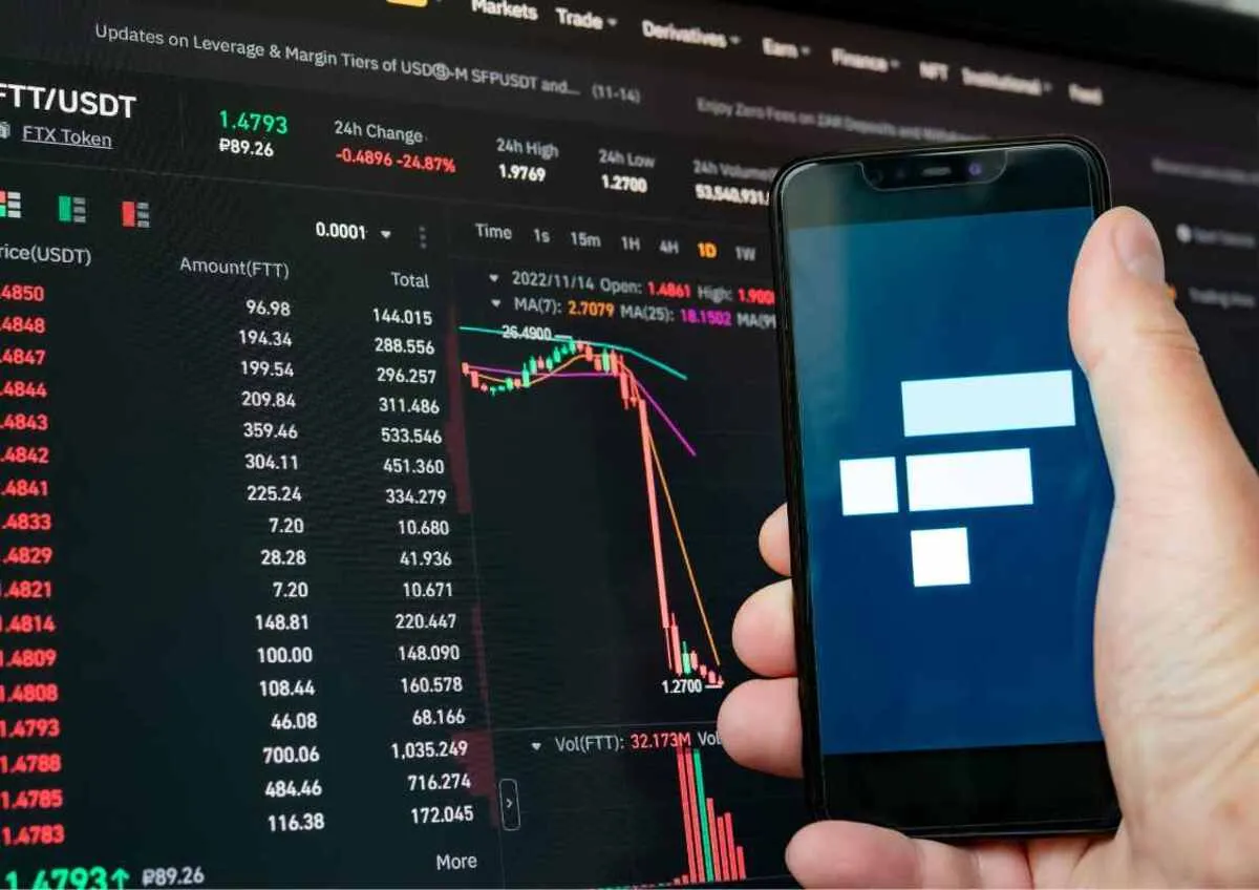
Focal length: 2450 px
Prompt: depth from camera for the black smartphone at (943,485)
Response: 0.525 m

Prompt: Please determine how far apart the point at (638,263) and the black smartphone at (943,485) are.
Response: 0.096 m

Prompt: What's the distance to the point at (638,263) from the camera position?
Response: 0.573 m

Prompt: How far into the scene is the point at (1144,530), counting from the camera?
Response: 0.505 m

